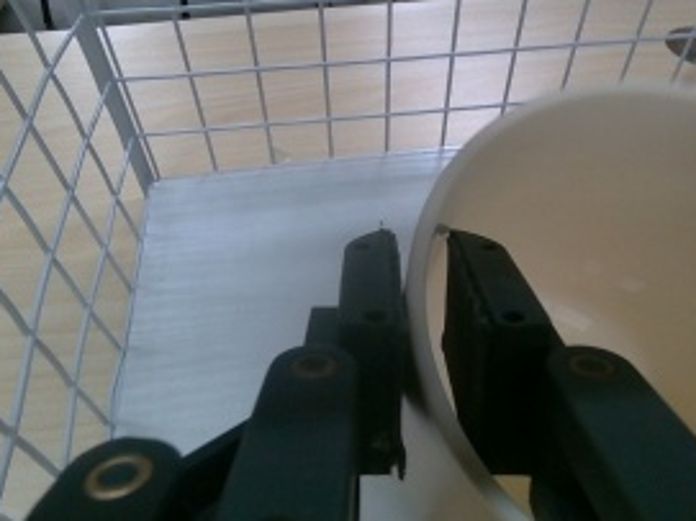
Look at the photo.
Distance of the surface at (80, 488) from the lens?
0.056 metres.

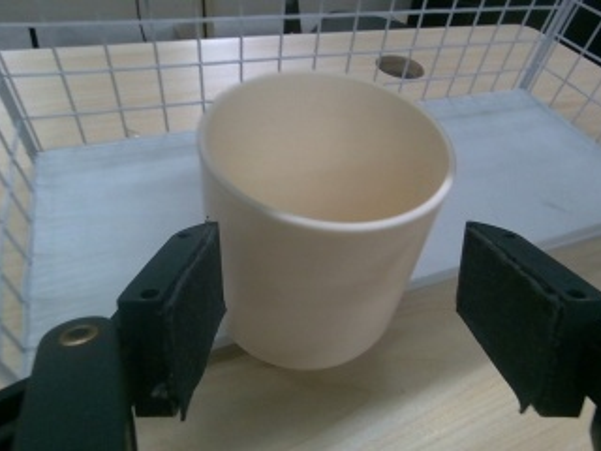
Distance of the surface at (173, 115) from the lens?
0.299 metres.

